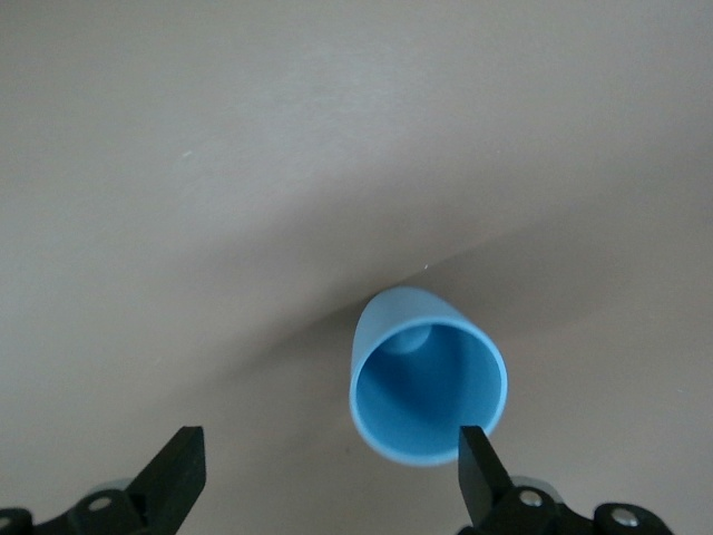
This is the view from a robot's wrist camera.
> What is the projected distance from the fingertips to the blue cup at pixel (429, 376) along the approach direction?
13.1cm
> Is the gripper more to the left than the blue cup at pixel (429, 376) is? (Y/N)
Y
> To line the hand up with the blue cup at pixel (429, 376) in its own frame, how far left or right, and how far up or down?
right 5.8cm, down 2.1cm
